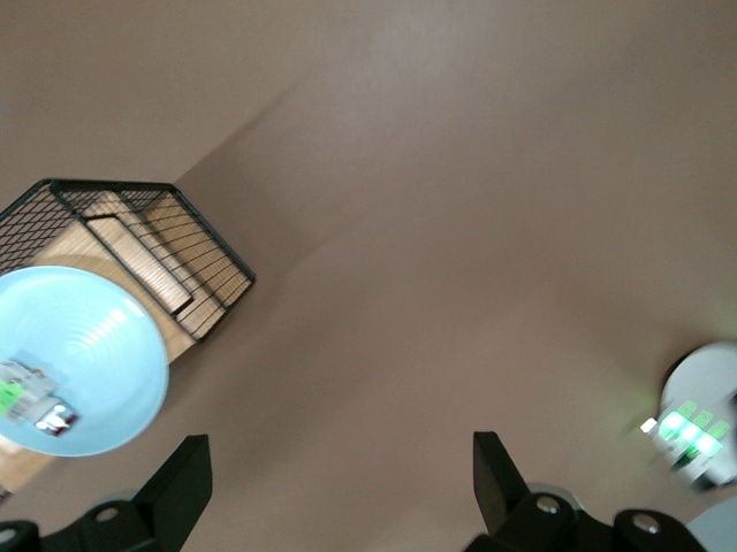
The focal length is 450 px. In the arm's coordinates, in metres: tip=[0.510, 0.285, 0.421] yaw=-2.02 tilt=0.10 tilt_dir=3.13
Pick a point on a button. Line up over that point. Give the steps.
Button: pixel (29, 397)
Spot straight below the gripper: (345, 255)
Error right in the picture ≈ -0.281 m
Error up in the picture ≈ -0.089 m
Picture right, in the arm's axes = (cos(yaw), sin(yaw)) = (cos(-2.02), sin(-2.02)) = (-0.434, -0.901)
Picture up, in the arm's axes = (-sin(yaw), cos(yaw)) = (0.901, -0.434)
Move = error right * picture right + error up * picture up = -0.281 * (-0.434, -0.901) + (-0.089) * (0.901, -0.434) = (0.042, 0.292) m
Target = tip + move = (0.510, 0.285) + (0.042, 0.292) = (0.552, 0.577) m
Length of the move = sqrt(0.042^2 + 0.292^2) = 0.295 m
Lined up before the move (within 0.02 m)? 0.295 >= 0.02, so no
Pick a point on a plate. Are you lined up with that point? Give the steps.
Plate: pixel (92, 345)
Spot straight below the gripper: (345, 255)
Error right in the picture ≈ -0.228 m
Error up in the picture ≈ -0.047 m
Picture right, in the arm's axes = (cos(yaw), sin(yaw)) = (cos(-2.02), sin(-2.02)) = (-0.434, -0.901)
Picture up, in the arm's axes = (-sin(yaw), cos(yaw)) = (0.901, -0.434)
Move = error right * picture right + error up * picture up = -0.228 * (-0.434, -0.901) + (-0.047) * (0.901, -0.434) = (0.057, 0.226) m
Target = tip + move = (0.510, 0.285) + (0.057, 0.226) = (0.567, 0.511) m
Length of the move = sqrt(0.057^2 + 0.226^2) = 0.233 m
Lined up (within 0.02 m)? 0.233 >= 0.02, so no
